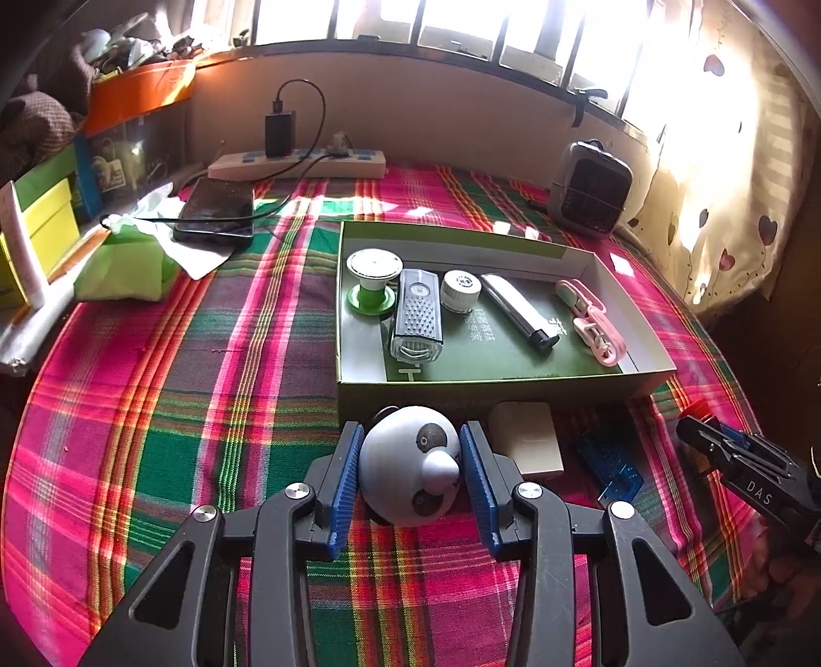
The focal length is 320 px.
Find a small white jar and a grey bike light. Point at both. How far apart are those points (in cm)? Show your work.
Small white jar: at (461, 290), depth ≈ 20.8 cm
Grey bike light: at (418, 316), depth ≈ 17.7 cm
Offset in the image plane ≈ 3.6 cm
Depth offset = 20.8 - 17.7 = 3.1 cm
Distance = √(offset in the image plane² + depth offset²) = √(3.6² + 3.1²) = 4.8 cm
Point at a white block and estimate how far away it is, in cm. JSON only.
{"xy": [529, 436], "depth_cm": 14.4}
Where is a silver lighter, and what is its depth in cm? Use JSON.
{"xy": [519, 312], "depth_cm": 21.8}
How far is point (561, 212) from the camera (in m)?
0.382
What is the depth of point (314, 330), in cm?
19.1
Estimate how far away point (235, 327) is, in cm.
18.3
